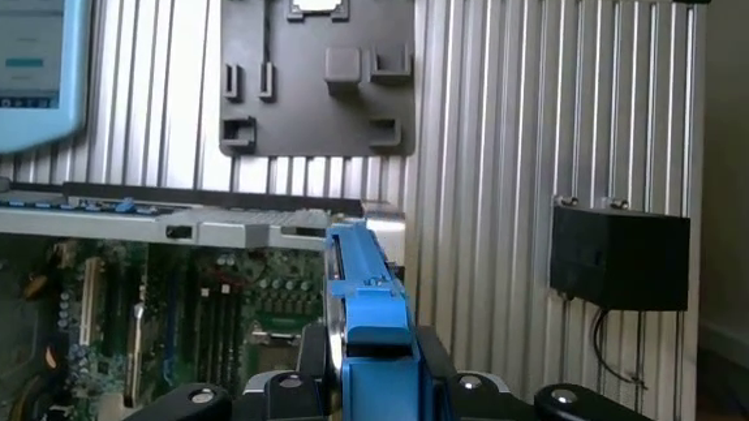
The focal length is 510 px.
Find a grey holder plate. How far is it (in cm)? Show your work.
Location: (315, 26)
Opposite edges: (222, 55), (413, 55)
Size in pixels = 413 - 222 = 191 px
Actual size: about 20.2 cm
Depth = focal length * actual size / size in pixels = 510 * 20.2 / 191 = 53.9 cm
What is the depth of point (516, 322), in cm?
53.6
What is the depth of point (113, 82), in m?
0.56
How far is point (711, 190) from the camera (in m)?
1.28
